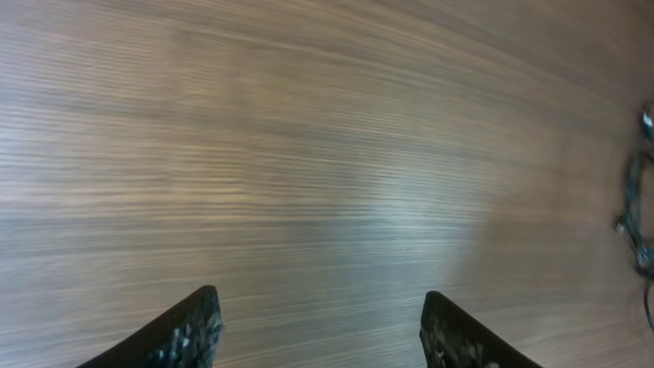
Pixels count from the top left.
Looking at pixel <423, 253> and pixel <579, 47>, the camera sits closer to pixel <423, 253>.
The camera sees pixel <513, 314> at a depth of 319 millimetres.
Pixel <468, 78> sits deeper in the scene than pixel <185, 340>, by 213 millimetres.
